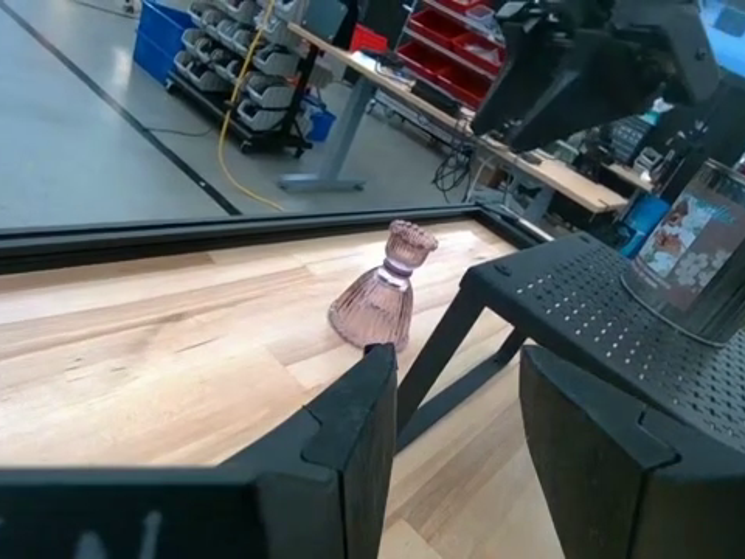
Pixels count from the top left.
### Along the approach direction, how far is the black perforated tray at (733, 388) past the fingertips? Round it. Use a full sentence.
Ignoring sideways offset, the black perforated tray at (733, 388) is ahead of the fingertips along the tool axis by 0.12 meters.

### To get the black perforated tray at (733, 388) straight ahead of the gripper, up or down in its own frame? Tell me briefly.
Shift down.

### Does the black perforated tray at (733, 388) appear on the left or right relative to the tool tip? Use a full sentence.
Relative to the gripper, the black perforated tray at (733, 388) is on the right.

